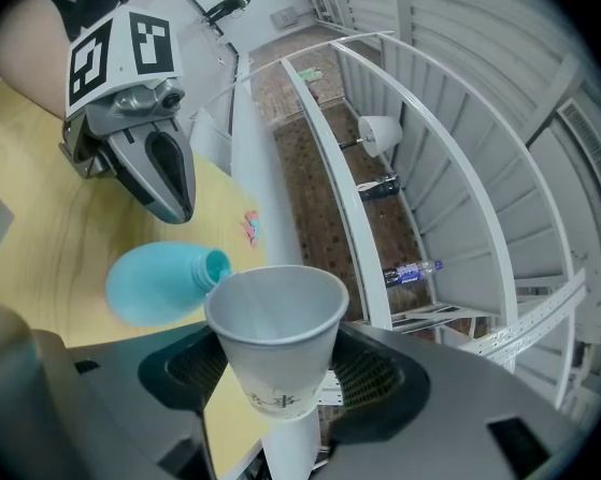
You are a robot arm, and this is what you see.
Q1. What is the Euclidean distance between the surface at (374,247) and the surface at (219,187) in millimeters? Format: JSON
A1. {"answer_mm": 418}

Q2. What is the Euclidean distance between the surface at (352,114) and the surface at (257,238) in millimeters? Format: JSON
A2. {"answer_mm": 1592}

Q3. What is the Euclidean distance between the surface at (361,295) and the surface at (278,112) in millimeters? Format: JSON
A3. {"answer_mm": 2059}

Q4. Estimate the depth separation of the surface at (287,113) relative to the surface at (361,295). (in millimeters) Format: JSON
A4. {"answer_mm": 525}

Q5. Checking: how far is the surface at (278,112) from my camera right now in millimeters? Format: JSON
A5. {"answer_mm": 1620}

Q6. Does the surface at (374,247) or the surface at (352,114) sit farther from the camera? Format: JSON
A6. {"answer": "surface at (352,114)"}

